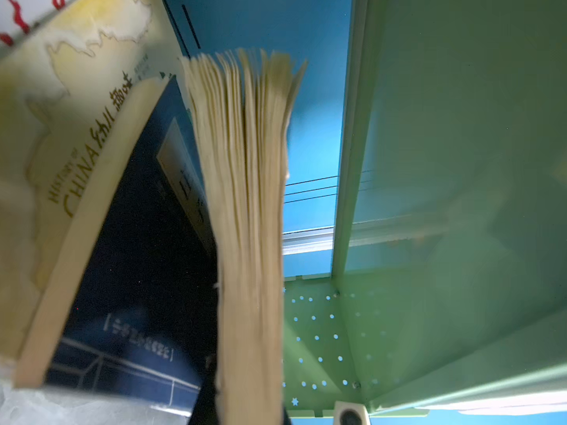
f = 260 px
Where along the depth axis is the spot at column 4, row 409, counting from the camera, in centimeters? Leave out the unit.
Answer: 14.9
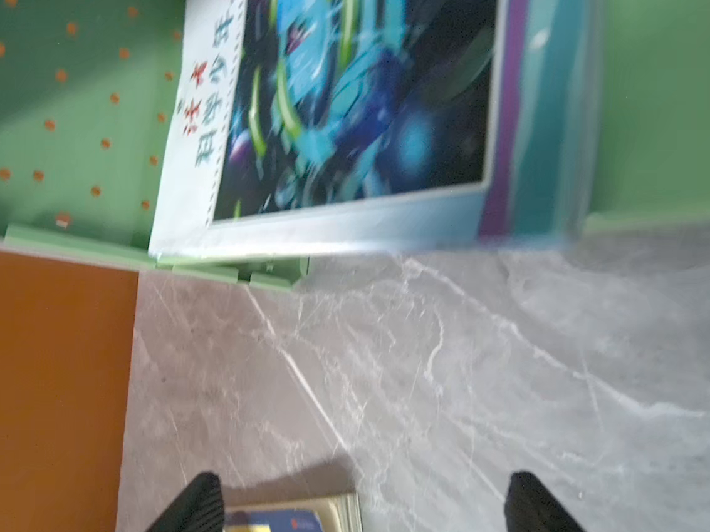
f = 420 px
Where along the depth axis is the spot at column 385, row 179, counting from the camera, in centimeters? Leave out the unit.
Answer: 12.6
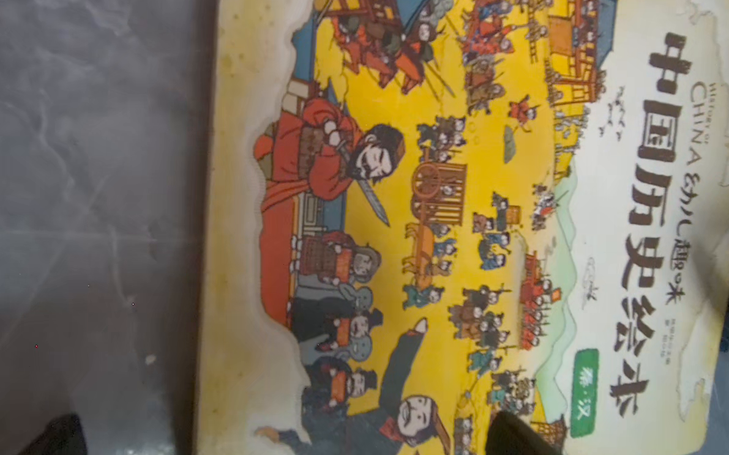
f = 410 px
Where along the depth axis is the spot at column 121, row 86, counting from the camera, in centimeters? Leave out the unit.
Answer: 9.2
